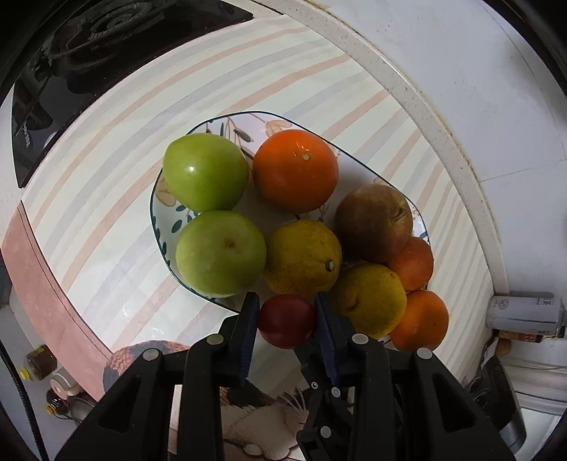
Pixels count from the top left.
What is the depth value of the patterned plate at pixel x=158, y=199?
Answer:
5.3in
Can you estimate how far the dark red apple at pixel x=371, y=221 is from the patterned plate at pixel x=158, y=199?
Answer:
6.0in
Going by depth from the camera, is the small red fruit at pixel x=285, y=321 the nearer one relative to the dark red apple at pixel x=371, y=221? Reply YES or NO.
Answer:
YES
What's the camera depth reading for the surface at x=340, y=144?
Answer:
8.4in
